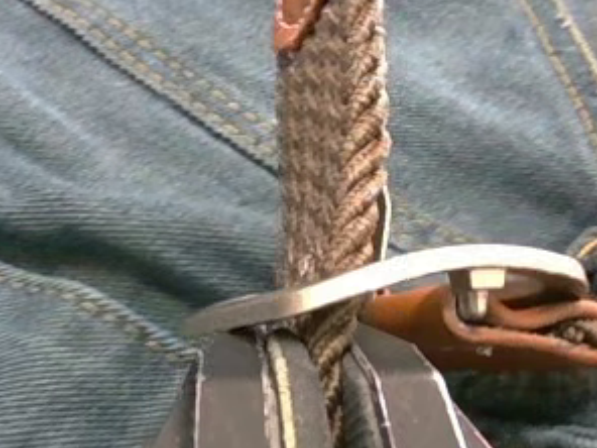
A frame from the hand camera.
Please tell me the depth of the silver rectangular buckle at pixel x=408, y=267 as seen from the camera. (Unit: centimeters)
I'd estimate 8.2 cm.
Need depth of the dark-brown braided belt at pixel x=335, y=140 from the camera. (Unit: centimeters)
8.7 cm from the camera.
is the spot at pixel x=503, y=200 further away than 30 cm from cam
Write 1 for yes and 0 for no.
0
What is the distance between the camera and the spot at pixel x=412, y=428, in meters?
Looks like 0.069 m.
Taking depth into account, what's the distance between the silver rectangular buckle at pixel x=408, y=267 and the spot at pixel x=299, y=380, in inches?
approx 0.7 in
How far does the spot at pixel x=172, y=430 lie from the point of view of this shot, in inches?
Close to 2.7 in.
